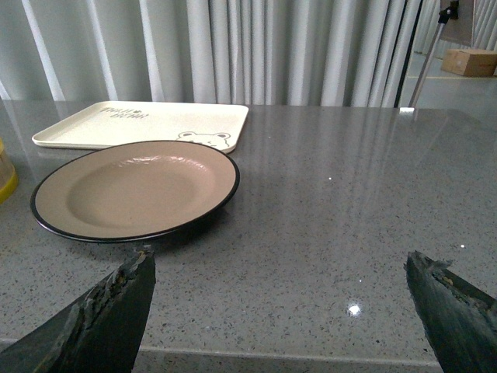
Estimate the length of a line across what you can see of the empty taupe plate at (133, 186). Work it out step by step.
Real size ≈ 21.8 cm
Edges: (31, 210), (239, 174)
Apparent size = √((239 − 31)² + (210 − 174)²) = 211 px
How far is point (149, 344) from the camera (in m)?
0.230
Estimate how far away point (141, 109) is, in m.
0.753
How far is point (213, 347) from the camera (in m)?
0.228
